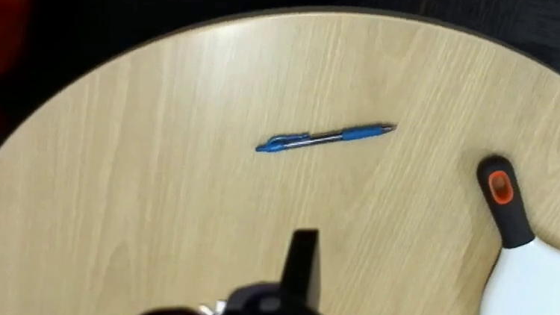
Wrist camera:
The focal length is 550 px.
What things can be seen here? A blue pen and a white tool with a black handle lie on a light wood table, with part of a dark gripper in view.
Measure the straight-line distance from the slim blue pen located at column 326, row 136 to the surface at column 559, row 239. 295 mm
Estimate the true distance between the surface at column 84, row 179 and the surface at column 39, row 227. 80 mm
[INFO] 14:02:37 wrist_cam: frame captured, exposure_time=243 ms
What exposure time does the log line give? The log line gives an exposure time of 243 ms.
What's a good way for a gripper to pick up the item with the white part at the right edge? Grip it by the black handle.
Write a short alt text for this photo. A view from above of a round wooden table with a couple of everyday items on it and part of a gripper at the bottom edge.
